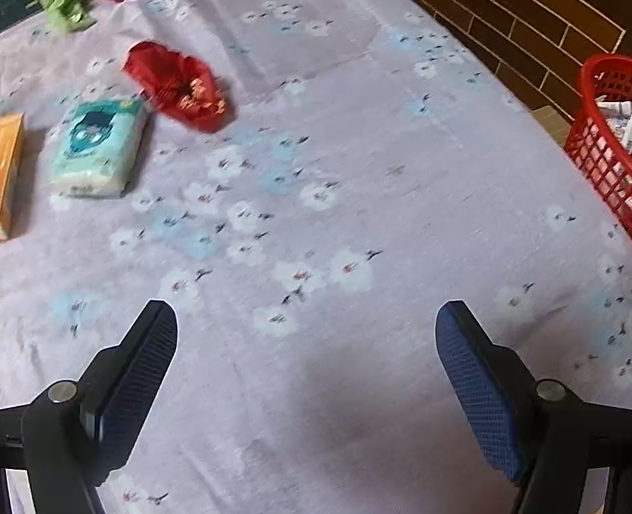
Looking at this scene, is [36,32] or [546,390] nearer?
[546,390]

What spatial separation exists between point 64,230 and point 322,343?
0.171 m

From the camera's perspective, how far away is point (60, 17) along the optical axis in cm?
31.1

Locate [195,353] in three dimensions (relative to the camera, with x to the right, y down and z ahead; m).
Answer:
(-0.060, 0.049, 0.198)

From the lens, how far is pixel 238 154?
0.827 feet

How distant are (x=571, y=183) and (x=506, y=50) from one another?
564 mm

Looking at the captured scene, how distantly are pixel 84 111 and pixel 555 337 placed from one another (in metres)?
0.336

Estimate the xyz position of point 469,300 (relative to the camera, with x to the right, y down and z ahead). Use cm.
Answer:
(8.3, 2.5, 21.3)

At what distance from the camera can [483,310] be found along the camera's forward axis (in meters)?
0.211

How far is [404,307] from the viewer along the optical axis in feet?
0.696

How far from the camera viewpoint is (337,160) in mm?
254

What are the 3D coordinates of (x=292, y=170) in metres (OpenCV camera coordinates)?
(-0.014, -0.053, 0.250)

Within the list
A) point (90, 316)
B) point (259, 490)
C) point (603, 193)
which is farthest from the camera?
point (603, 193)

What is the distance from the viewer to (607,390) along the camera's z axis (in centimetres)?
18.5

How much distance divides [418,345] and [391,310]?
2.3 centimetres

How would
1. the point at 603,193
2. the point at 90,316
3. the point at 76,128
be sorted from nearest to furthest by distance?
the point at 90,316
the point at 76,128
the point at 603,193

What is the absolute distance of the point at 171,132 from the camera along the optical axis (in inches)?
10.32

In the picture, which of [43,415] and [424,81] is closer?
[43,415]

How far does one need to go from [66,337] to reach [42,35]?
0.336 metres

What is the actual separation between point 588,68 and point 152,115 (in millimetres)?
350

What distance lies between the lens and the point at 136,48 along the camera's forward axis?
0.239 m

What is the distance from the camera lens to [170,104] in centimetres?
25.0

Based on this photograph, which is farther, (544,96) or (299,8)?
(544,96)
